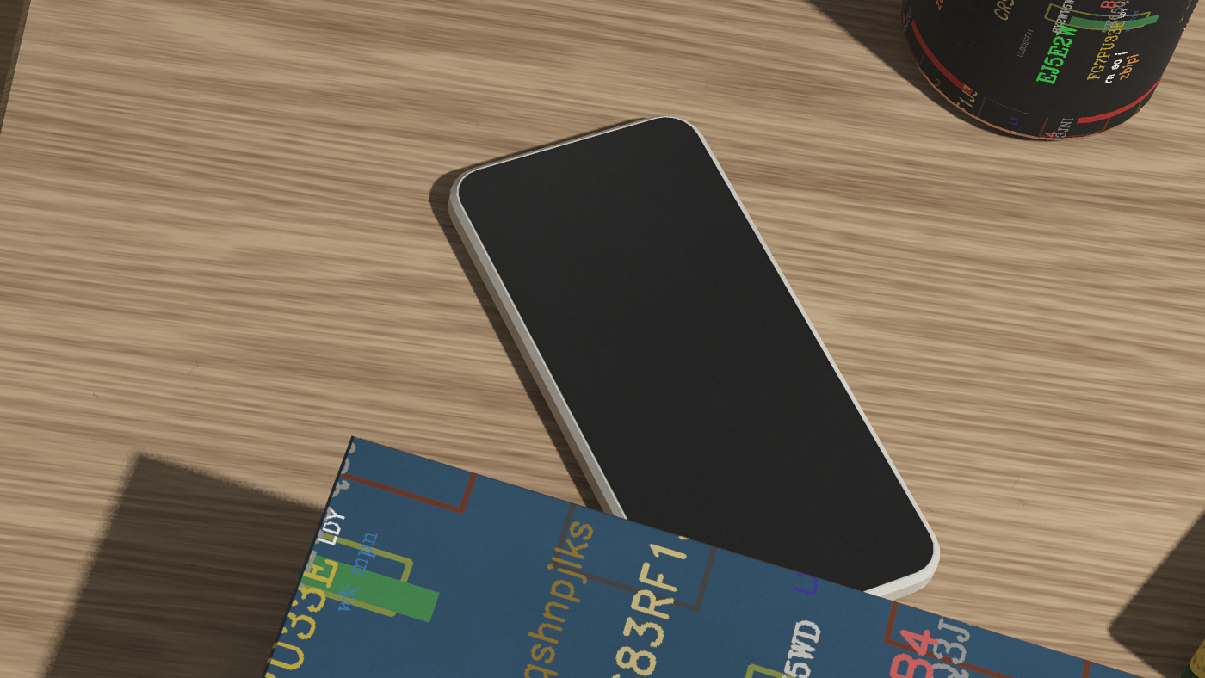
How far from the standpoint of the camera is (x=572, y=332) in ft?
2.46

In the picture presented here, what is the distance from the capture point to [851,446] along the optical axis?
0.74 meters

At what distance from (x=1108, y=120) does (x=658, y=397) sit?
15.8 centimetres

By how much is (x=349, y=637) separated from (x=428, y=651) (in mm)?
17

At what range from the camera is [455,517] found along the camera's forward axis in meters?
0.65

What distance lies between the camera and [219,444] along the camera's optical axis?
725 mm

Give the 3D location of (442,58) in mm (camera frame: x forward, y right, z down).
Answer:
(801, -42, -74)

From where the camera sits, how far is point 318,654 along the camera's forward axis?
0.63m

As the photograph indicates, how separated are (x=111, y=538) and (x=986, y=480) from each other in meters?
0.22

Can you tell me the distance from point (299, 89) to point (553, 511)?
0.18 metres

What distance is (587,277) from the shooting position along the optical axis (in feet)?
2.49

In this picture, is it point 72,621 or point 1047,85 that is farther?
point 1047,85

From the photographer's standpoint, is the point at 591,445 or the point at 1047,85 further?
the point at 1047,85

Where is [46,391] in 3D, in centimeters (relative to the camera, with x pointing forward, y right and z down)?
(72.6, -13.4, 1.3)

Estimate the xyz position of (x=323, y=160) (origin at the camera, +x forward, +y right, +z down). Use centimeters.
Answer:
(77.6, -7.2, -4.6)

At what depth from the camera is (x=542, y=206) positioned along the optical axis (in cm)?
76.9

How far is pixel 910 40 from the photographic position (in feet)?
2.69

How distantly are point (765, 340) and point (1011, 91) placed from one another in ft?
0.34

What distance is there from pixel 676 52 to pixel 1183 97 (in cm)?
14.1

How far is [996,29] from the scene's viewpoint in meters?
0.78

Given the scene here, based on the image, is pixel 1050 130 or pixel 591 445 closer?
pixel 591 445

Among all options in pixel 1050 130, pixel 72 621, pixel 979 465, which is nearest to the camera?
pixel 72 621

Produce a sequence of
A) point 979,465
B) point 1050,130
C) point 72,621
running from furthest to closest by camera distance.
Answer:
point 1050,130 > point 979,465 > point 72,621
